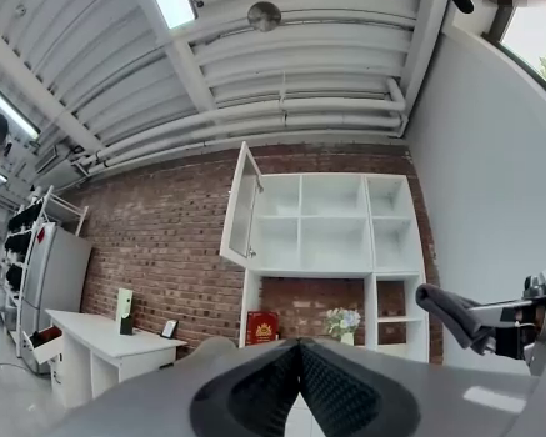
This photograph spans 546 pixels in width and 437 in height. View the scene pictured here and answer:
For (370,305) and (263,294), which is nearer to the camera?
(370,305)

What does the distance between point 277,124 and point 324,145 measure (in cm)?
49.4

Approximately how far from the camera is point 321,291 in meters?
1.171

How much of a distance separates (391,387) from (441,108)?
5.973 ft

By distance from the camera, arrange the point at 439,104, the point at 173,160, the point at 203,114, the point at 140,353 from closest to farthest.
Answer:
the point at 140,353 < the point at 439,104 < the point at 203,114 < the point at 173,160

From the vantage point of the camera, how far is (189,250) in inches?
60.11

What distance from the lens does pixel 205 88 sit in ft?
5.418

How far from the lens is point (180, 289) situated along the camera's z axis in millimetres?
1385

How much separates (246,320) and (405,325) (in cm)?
102.2

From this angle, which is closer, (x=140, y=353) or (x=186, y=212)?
(x=140, y=353)

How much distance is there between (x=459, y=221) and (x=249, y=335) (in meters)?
1.485

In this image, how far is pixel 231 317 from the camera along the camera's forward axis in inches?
47.54

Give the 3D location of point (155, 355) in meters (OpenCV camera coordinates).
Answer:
(-0.720, 0.760, 0.857)

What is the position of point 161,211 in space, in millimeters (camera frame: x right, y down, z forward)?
(-1103, -91, 1795)

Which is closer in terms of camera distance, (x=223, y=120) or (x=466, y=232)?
(x=466, y=232)

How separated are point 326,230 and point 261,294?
2.077 feet

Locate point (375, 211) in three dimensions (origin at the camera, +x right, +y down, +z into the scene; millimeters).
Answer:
(755, -69, 1280)

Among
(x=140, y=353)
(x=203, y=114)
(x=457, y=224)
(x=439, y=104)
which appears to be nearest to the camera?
(x=140, y=353)

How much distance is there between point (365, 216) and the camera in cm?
103.6

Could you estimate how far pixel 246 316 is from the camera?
94.1 cm

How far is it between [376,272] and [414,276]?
0.243 meters

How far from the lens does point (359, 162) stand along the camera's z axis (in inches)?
63.67

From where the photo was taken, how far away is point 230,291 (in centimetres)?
129.9
